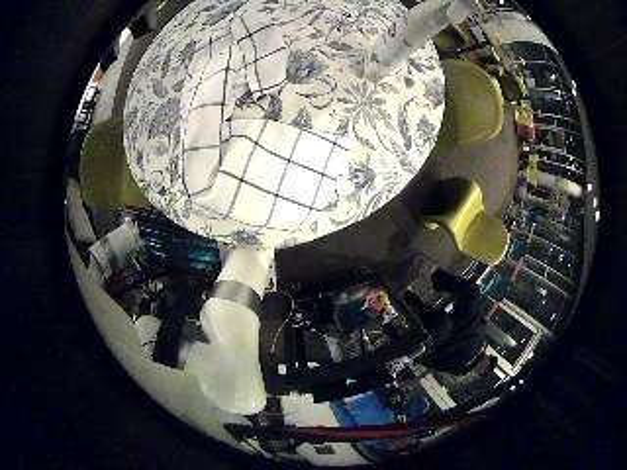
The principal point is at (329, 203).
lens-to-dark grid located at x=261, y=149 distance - 20 centimetres
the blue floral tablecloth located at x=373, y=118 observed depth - 27 centimetres
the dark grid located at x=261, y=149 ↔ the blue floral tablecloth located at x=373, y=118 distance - 22 centimetres
